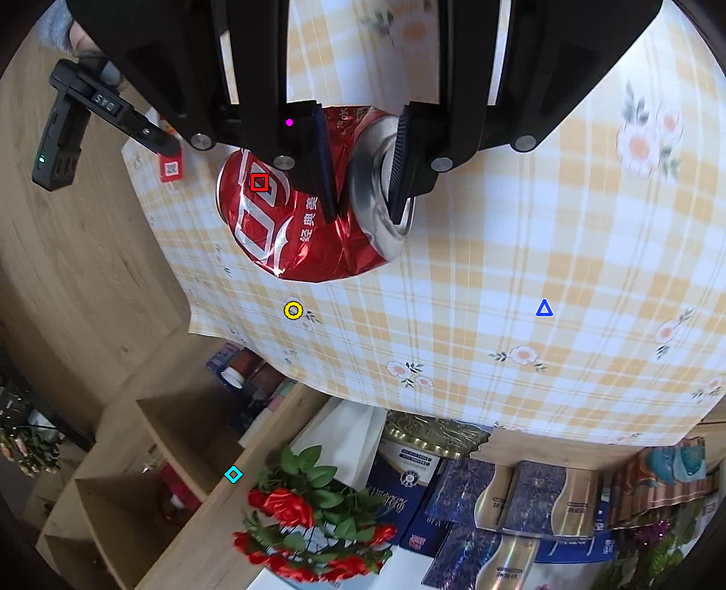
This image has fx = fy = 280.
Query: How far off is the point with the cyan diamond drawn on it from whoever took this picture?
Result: About 15.1 in from the camera.
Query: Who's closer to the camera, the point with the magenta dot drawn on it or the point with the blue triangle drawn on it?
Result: The point with the magenta dot drawn on it is in front.
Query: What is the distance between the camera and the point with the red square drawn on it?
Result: Looks like 5.3 in.
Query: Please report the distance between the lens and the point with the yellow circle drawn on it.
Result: Roughly 16.8 in from the viewpoint.
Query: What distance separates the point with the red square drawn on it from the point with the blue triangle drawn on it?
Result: About 9.6 in apart.
